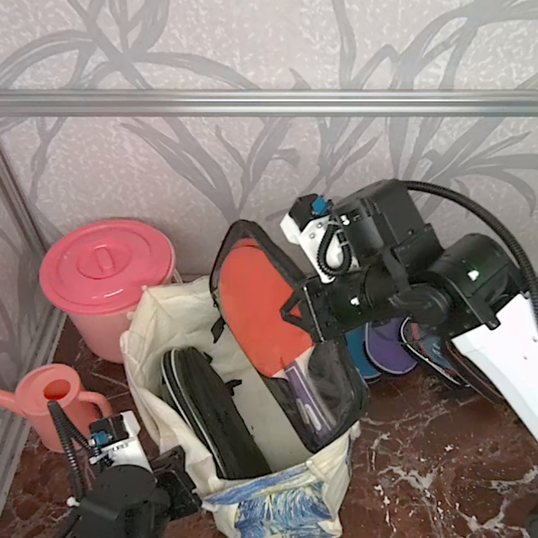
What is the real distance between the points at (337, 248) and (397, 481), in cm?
47.6
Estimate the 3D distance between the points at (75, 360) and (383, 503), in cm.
61.0
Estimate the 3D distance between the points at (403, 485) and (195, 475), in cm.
34.4
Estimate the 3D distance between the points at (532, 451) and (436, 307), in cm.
60.0
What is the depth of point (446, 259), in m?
0.503
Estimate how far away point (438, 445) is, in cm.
99.2
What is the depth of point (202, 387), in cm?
87.4
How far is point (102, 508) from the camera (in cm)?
55.6
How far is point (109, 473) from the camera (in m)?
0.594
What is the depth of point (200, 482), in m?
0.765
